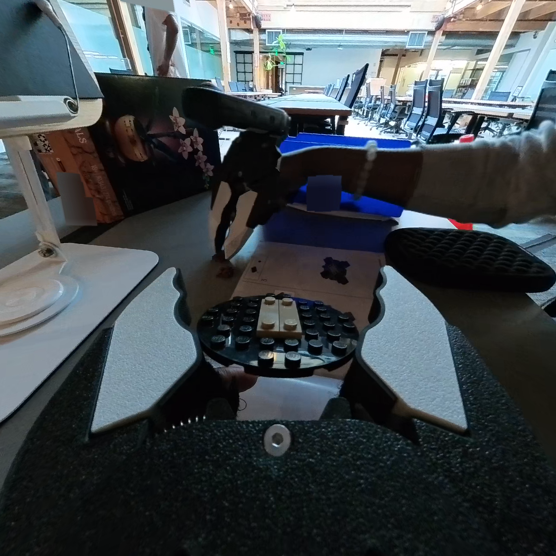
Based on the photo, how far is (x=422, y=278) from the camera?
0.28 m

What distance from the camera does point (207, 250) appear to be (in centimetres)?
32.7

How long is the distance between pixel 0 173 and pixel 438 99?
207.26 inches

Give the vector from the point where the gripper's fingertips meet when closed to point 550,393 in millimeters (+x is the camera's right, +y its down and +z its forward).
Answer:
(206, 96, 33)

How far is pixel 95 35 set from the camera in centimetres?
353.9

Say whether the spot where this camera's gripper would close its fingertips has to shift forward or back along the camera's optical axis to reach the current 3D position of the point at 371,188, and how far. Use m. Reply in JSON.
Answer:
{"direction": "forward", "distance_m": 0.166}

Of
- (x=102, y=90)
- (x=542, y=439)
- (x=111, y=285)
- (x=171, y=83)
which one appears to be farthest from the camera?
(x=171, y=83)

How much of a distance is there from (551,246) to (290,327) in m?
2.57

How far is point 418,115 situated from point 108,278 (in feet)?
15.34

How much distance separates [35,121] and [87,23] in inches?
221.69

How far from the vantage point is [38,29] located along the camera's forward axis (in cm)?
19.9

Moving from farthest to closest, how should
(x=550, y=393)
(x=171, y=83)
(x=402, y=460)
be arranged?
(x=171, y=83), (x=550, y=393), (x=402, y=460)

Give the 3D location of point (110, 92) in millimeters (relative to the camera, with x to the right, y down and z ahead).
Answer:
(-233, -258, 324)

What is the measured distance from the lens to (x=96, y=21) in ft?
11.49

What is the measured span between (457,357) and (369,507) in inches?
2.03

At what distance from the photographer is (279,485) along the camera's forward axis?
1.71 inches

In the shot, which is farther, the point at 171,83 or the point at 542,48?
the point at 542,48

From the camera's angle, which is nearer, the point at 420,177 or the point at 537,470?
the point at 537,470

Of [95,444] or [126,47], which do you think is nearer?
[95,444]

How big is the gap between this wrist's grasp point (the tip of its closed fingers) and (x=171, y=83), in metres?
0.43

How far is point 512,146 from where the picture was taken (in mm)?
261

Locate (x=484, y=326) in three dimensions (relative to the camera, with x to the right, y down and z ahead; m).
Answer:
(0.203, 0.047, 0.228)

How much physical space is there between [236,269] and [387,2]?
770.2 centimetres

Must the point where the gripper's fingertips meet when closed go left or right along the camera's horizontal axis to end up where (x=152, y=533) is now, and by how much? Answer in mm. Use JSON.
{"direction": "left", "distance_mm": 21}

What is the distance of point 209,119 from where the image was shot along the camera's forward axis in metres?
0.21

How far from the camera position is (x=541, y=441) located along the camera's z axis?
152 mm

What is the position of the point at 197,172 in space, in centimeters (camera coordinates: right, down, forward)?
(-16.7, -21.7, 48.1)
